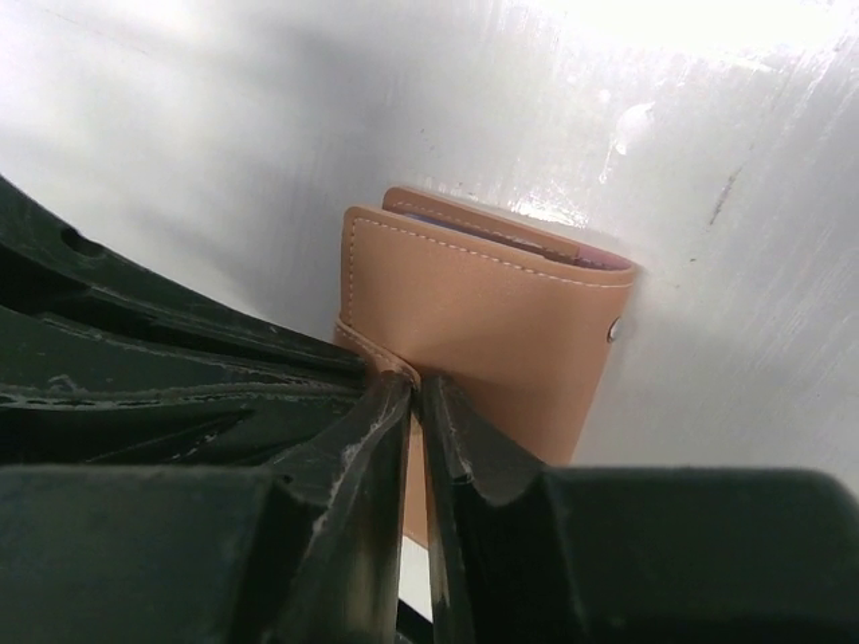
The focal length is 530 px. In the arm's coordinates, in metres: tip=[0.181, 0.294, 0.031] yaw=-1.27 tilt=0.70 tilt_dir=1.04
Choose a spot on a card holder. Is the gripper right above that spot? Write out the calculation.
Card holder: pixel (470, 294)
Spot straight below the gripper: (417, 384)
Gap right in the image ≈ 0.014 m
Gap up in the image ≈ 0.027 m
Image right, in the arm's axes = (cos(yaw), sin(yaw)) = (cos(-1.27), sin(-1.27)) = (0.296, -0.955)
Image up, in the arm's axes = (-sin(yaw), cos(yaw)) = (0.955, 0.296)
Move = gap right × image right + gap up × image up = 0.014 × (0.296, -0.955) + 0.027 × (0.955, 0.296) = (0.030, -0.005) m
New position = tip + move = (0.181, 0.294) + (0.030, -0.005) = (0.211, 0.289) m
Length of the move = √(0.030² + (-0.005)²) = 0.030 m
Lined up (within 0.02 m)? 0.030 ≥ 0.02, so no
